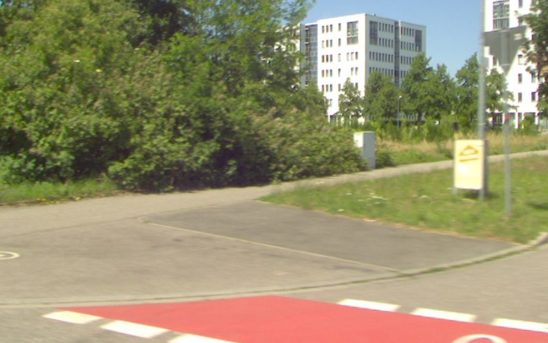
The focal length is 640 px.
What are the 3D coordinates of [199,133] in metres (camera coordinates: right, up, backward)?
(-1.79, 0.88, -15.22)

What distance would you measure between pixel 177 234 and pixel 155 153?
5003 mm

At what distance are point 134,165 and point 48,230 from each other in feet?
14.3

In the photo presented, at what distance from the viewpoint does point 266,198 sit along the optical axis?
12.9m

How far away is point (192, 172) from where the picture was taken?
1563 centimetres

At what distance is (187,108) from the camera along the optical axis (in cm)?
1510

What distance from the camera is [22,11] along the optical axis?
57.2 feet

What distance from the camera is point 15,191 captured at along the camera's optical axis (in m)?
12.5

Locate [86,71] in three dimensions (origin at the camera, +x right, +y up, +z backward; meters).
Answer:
(-4.26, 2.17, -14.26)

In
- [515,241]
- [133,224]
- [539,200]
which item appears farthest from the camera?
[539,200]

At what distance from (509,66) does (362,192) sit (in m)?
4.40

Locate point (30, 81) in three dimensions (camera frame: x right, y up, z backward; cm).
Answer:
(-578, 204, -1488)

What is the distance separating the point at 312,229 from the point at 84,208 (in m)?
4.28

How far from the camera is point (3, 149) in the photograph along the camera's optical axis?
15461mm

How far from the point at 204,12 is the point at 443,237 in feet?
42.1

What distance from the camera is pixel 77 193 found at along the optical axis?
12.8 m

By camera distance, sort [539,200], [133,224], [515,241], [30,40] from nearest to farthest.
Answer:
1. [515,241]
2. [133,224]
3. [539,200]
4. [30,40]

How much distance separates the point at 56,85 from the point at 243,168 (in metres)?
4.83

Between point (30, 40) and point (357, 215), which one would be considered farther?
point (30, 40)

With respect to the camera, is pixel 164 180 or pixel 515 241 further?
pixel 164 180

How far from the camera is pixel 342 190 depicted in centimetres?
1417

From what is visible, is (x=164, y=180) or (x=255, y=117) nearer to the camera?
(x=164, y=180)

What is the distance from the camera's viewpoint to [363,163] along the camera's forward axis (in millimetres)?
20408
